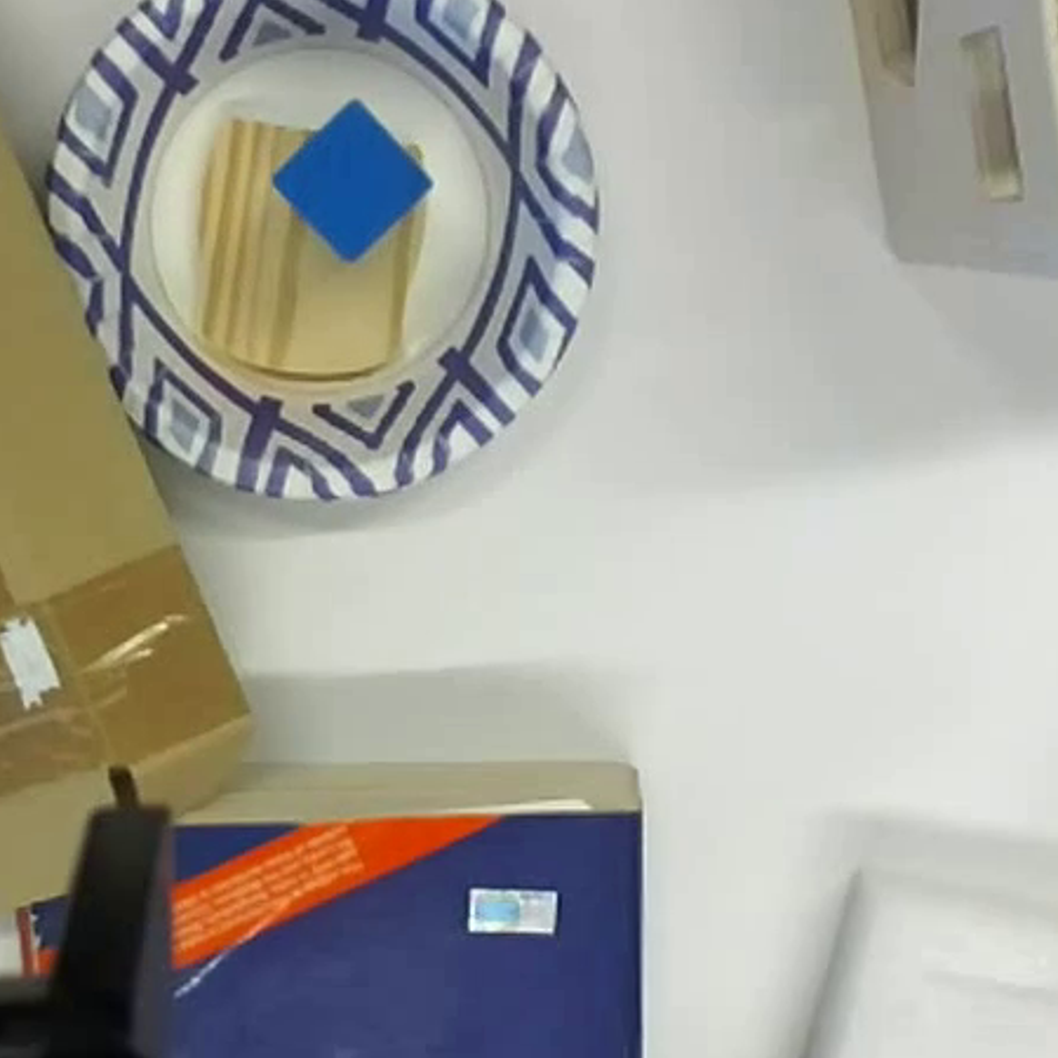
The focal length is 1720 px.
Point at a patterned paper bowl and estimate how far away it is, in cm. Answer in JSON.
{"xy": [309, 24], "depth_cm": 48.0}
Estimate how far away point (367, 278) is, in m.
0.505
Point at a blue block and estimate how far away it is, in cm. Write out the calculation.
Pixel: (351, 182)
Opposite edges: (309, 226), (397, 138)
Span in the image = sqrt((397 - 309)**2 + (226 - 138)**2) = 124 px
Real span ~ 3.5 cm
Distance from the camera = focal length * real span / span in the image = 1720 * 3.5 / 124 = 48.5 cm
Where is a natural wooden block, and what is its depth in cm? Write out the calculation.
Pixel: (299, 311)
Opposite edges: (201, 236), (412, 274)
Span in the image = sqrt((412 - 201)**2 + (274 - 236)**2) = 214 px
Real span ~ 6.3 cm
Distance from the camera = focal length * real span / span in the image = 1720 * 6.3 / 214 = 50.6 cm
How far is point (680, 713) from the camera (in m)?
0.542
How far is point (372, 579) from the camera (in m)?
0.536
